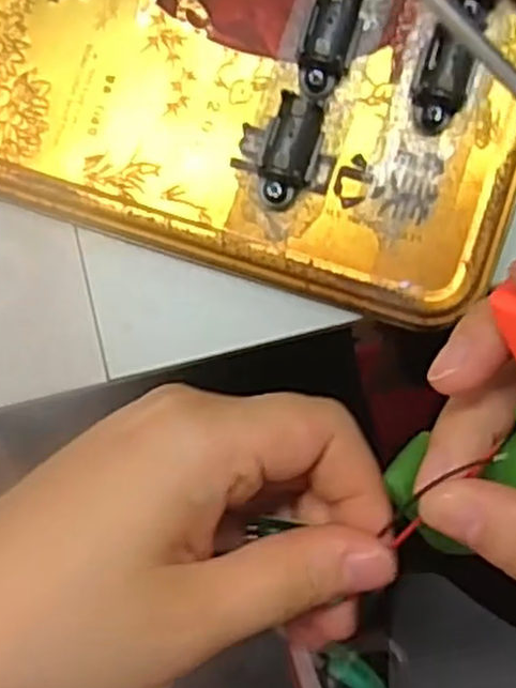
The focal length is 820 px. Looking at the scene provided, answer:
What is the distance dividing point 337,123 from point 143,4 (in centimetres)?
7.6

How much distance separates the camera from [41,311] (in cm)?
28.1

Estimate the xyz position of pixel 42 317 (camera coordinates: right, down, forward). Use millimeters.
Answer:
(-74, -10, 280)

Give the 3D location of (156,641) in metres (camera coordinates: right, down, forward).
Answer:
(-0.021, 0.060, 0.172)

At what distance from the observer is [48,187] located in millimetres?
266

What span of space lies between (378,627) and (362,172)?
204 mm

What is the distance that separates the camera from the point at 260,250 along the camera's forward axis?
0.26 m

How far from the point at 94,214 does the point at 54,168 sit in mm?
21

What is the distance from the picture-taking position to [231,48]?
261 mm

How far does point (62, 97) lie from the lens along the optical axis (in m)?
0.27

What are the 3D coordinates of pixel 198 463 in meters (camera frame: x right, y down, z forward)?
(-0.013, 0.025, 0.176)

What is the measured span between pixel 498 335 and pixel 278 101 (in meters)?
0.12

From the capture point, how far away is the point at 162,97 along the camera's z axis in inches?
10.34

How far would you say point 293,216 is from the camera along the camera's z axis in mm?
257

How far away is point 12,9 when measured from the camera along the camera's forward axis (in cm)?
26.7

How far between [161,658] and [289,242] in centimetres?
13.2

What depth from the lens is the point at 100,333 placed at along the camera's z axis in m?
0.28
